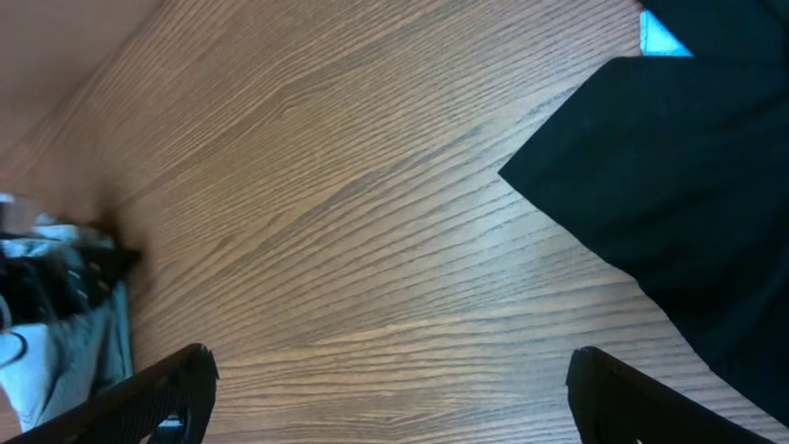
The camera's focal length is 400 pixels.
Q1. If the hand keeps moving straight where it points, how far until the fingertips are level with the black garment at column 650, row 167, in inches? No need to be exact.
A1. Around 6 inches forward.

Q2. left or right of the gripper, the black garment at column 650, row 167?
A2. The answer is right.

